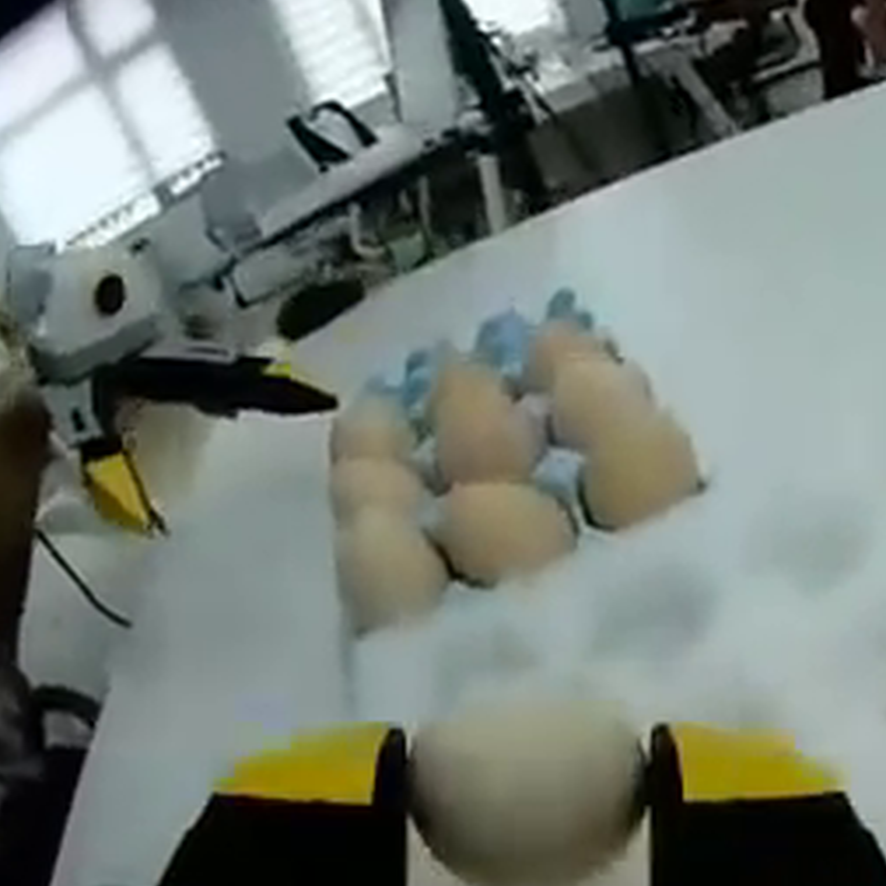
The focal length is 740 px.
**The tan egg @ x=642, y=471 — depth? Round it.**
~0.25 m

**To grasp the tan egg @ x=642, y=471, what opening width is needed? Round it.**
~0.04 m

